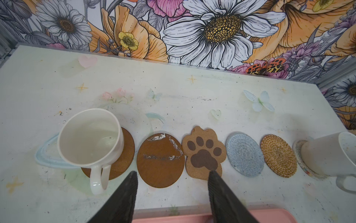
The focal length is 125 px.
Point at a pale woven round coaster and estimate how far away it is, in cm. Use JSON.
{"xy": [300, 164], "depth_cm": 35.2}
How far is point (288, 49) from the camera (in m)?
0.435
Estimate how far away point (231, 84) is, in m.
0.451
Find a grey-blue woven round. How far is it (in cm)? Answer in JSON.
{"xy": [245, 154], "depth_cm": 32.9}
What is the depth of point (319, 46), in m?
0.431
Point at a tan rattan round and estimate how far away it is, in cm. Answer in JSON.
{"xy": [278, 155], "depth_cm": 35.0}
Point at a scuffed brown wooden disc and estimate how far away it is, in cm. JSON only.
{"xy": [160, 160], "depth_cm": 27.9}
